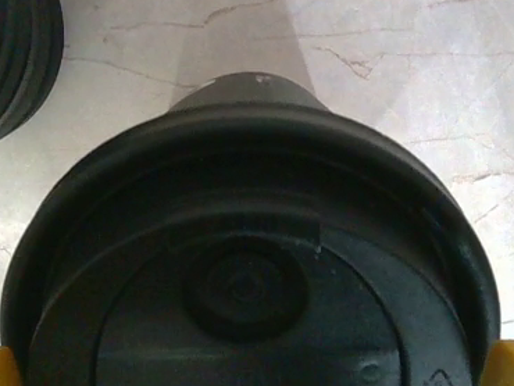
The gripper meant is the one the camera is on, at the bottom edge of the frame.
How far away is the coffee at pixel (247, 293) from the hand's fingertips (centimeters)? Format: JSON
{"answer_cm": 2.0}
